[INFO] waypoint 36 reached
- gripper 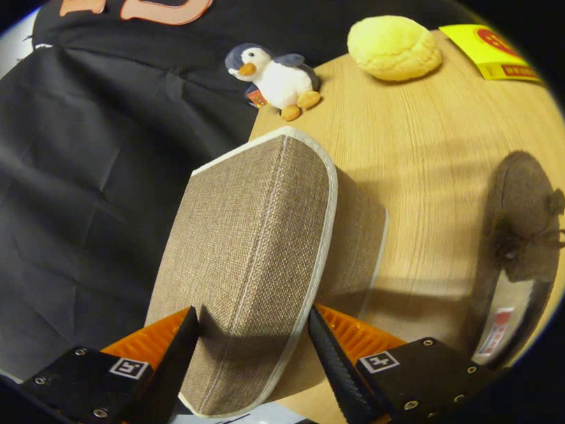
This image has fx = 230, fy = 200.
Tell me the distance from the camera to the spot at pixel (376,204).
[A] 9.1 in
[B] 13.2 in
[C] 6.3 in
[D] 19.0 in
[A]
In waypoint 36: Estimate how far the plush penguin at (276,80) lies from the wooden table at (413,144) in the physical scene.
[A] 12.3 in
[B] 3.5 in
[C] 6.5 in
[A]
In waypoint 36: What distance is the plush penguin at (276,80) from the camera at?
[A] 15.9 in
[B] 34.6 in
[A]
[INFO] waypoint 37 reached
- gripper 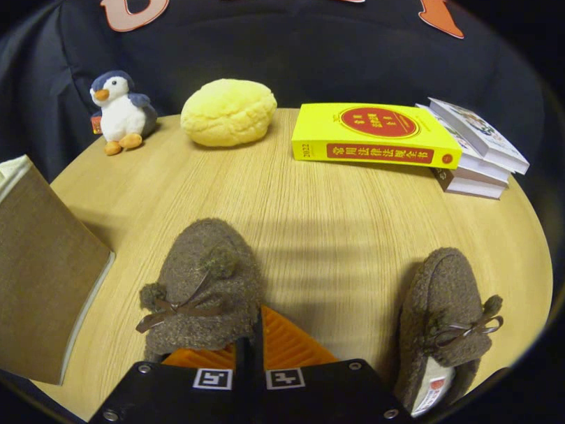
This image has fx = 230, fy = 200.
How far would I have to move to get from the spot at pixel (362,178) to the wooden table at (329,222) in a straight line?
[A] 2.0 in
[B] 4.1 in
[B]
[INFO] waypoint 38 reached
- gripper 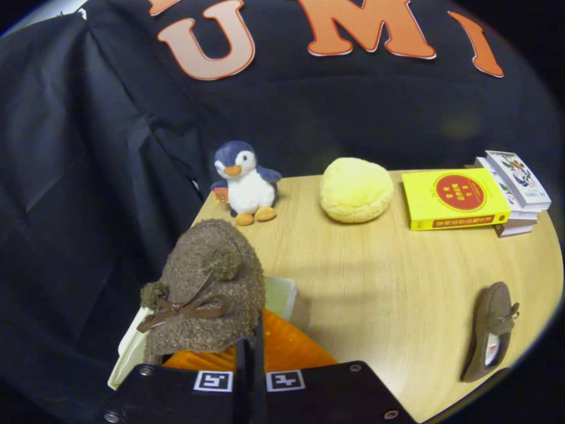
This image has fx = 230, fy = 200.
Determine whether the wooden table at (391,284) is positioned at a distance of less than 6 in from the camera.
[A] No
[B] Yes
[A]
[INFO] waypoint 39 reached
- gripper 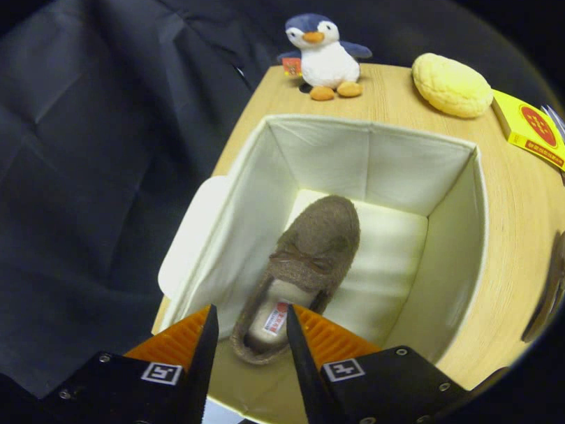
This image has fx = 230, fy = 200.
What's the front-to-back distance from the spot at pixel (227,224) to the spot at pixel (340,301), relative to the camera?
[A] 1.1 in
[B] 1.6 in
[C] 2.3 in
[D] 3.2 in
[D]
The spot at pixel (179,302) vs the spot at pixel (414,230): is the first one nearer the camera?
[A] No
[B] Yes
[B]
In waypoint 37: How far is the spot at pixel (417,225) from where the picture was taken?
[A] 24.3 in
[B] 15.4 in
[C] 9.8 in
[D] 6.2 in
[C]
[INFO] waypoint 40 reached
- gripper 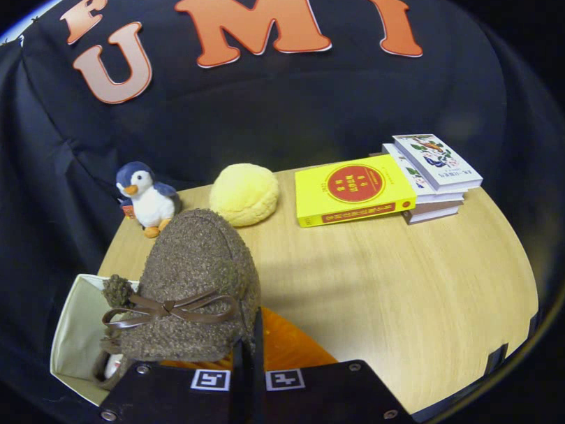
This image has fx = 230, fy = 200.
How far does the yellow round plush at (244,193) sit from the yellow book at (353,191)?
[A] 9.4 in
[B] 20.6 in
[A]
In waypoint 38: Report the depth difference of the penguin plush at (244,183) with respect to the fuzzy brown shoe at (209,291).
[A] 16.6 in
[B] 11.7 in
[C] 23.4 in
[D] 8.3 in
[A]
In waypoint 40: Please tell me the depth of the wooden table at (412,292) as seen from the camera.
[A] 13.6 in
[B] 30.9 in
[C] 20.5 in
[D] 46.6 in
[A]
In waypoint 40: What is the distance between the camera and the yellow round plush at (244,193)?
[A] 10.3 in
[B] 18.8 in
[B]
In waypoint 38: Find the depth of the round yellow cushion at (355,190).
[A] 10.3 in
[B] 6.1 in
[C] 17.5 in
[C]
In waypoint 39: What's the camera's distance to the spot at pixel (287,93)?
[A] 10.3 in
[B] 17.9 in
[B]
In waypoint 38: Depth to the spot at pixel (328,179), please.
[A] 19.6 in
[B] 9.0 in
[A]
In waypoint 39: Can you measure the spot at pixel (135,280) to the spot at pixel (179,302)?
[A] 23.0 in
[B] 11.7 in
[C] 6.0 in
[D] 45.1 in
[A]
